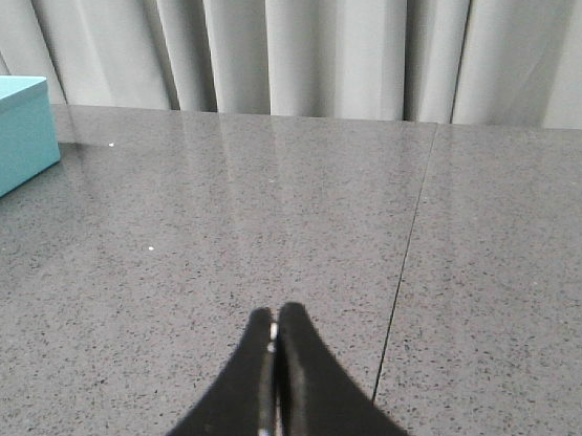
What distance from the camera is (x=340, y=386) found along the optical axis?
0.081m

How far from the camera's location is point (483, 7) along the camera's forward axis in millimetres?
589

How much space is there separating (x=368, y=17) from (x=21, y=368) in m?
0.523

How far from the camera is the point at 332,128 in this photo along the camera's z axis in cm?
67.5

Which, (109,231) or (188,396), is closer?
(188,396)

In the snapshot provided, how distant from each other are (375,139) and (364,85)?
0.090 m

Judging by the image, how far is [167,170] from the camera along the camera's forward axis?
59.6 centimetres

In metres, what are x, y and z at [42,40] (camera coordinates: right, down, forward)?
(-0.390, -0.279, 0.798)

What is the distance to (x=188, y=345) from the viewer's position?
0.352 metres

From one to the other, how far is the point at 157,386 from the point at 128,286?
0.112 meters

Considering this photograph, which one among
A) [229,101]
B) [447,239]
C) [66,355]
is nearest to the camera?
[66,355]

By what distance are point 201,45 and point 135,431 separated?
0.594 metres

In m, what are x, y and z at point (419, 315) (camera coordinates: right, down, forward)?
(0.089, 0.068, 0.363)

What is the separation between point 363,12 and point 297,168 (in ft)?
0.709

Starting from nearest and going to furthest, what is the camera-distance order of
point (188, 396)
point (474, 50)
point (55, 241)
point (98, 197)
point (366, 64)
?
point (188, 396) → point (55, 241) → point (98, 197) → point (474, 50) → point (366, 64)

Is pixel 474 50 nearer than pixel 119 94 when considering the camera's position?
Yes

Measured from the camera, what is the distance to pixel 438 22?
611mm

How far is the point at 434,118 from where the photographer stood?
0.671 meters

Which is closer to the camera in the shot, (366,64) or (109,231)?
(109,231)

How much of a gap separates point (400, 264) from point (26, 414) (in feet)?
0.912

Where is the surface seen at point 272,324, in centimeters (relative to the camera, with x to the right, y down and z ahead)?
(-0.4, 2.1, 10.3)

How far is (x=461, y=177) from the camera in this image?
534 millimetres

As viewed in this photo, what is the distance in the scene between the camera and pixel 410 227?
459mm
